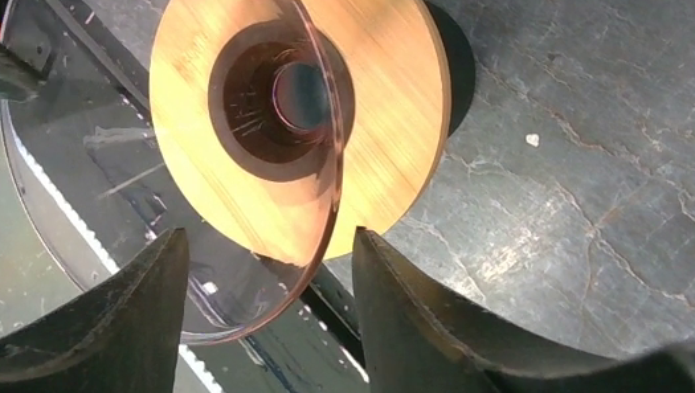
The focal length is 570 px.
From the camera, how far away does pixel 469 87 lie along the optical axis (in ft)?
1.040

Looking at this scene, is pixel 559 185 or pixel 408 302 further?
pixel 559 185

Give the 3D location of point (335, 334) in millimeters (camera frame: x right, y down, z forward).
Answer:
(-9, 93, 394)

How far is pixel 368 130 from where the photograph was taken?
0.632 feet

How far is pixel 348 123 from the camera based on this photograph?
0.195 meters

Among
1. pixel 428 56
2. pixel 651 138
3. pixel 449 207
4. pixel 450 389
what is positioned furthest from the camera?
pixel 449 207

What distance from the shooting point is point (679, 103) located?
11.20 inches

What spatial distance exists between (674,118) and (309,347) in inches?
10.17

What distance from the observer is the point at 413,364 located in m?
0.087

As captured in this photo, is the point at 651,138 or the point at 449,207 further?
the point at 449,207

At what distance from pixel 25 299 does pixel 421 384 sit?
1.808 ft

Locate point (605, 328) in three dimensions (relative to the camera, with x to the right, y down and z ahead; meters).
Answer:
(0.136, 0.070, 0.324)

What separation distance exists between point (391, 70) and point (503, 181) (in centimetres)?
16.1

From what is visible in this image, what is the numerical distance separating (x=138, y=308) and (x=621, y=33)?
0.271 metres

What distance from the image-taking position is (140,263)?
11.3 cm

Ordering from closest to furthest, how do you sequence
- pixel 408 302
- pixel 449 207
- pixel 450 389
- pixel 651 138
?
1. pixel 450 389
2. pixel 408 302
3. pixel 651 138
4. pixel 449 207

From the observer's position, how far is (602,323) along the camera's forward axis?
324 millimetres

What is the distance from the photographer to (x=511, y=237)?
331 mm

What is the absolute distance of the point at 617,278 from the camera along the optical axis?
315 millimetres

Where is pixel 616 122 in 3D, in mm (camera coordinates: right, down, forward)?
(131, -37, 297)

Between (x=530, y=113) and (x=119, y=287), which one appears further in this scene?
(x=530, y=113)

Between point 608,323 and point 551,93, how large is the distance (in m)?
0.126

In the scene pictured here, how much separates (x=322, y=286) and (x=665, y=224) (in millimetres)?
202
